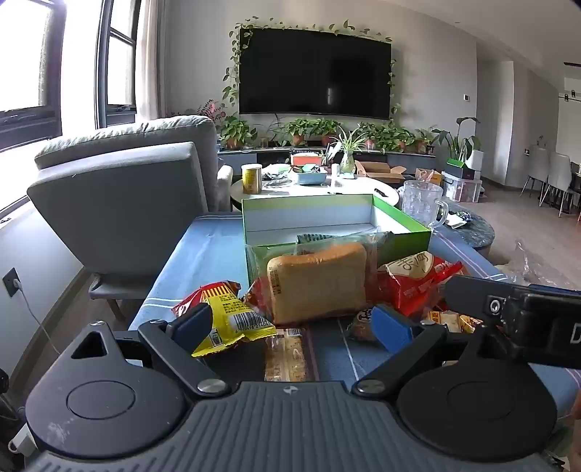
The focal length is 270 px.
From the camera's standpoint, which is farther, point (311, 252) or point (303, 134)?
point (303, 134)

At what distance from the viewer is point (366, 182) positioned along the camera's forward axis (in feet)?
4.210

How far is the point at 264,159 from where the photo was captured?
2.449 m

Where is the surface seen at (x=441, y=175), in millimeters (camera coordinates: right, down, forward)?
(1646, -736, 2574)

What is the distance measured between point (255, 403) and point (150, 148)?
66.0 cm

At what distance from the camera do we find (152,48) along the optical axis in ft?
5.473

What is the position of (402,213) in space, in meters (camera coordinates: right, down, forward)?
(0.193, -0.051, 0.440)

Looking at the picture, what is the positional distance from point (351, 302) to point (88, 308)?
126.6 centimetres

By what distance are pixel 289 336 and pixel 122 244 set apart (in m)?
0.710

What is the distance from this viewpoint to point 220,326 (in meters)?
0.228

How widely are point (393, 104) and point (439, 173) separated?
0.909m

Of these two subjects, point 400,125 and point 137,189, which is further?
point 400,125

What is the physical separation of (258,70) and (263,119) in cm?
50.6

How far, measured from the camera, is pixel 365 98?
8.119ft

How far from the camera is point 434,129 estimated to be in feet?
8.917

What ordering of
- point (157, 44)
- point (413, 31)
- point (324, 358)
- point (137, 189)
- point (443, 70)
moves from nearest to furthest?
point (324, 358), point (137, 189), point (157, 44), point (413, 31), point (443, 70)

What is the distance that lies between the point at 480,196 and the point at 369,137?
1.653 metres

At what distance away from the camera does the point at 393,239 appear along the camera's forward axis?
357 mm

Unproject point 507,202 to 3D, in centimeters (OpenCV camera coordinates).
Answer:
(290.8, -55.4, 274.5)

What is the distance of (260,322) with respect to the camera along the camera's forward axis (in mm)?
236

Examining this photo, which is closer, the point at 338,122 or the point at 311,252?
the point at 311,252

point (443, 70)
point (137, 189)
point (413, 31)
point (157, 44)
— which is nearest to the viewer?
point (137, 189)

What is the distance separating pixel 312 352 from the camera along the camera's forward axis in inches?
10.27
